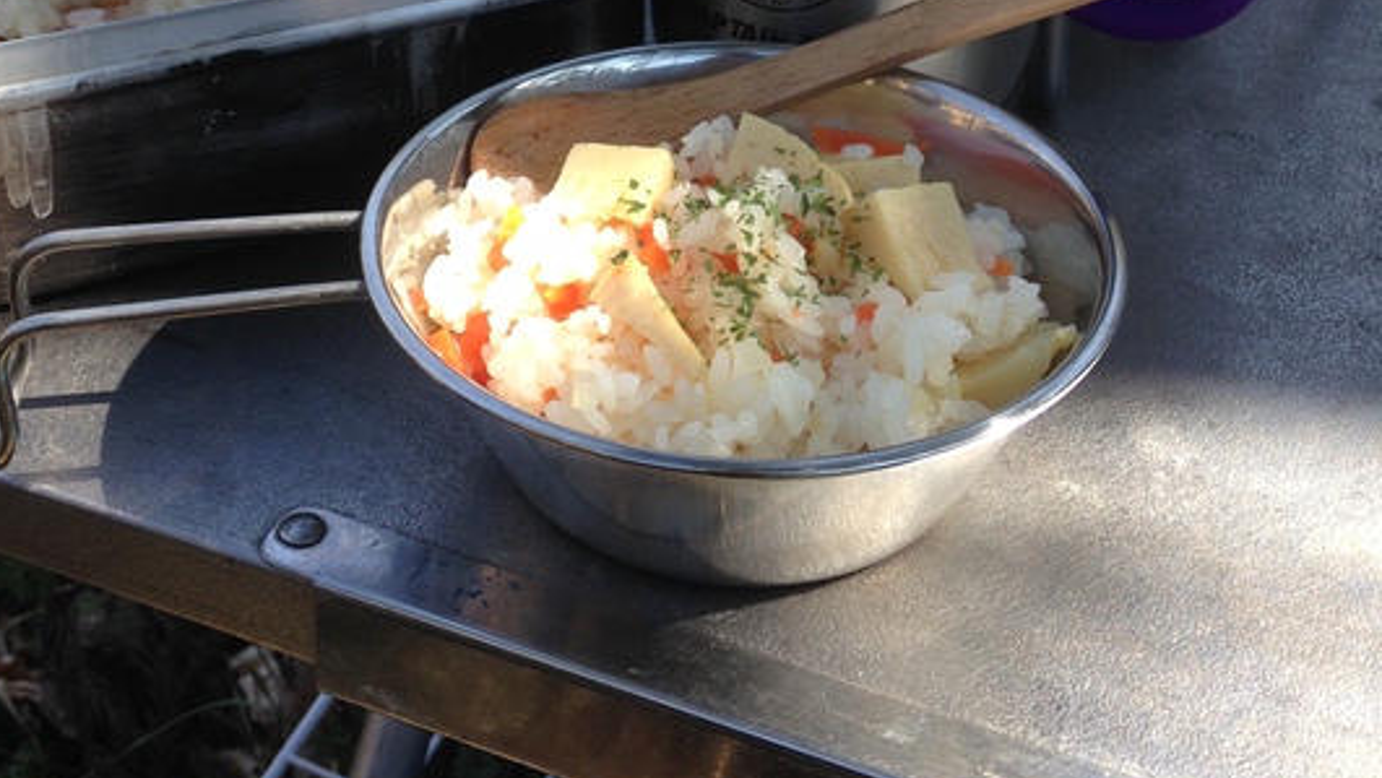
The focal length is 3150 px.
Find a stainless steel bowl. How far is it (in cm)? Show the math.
Position in the image: (776, 493)
Edge pixels: (480, 420), (1120, 269)
Size in pixels = √((1120 − 480)² + (420 − 269)²) = 658 px
Actual size ≈ 10.3 cm
Distance from the camera = focal length × actual size / size in pixels = 3150 × 10.3 / 658 = 49.3 cm
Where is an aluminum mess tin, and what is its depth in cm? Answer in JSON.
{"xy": [212, 61], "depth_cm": 55.8}
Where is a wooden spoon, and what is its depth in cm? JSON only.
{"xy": [808, 63], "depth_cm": 55.0}
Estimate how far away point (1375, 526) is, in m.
0.520
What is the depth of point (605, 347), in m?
0.504
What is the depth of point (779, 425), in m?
0.492
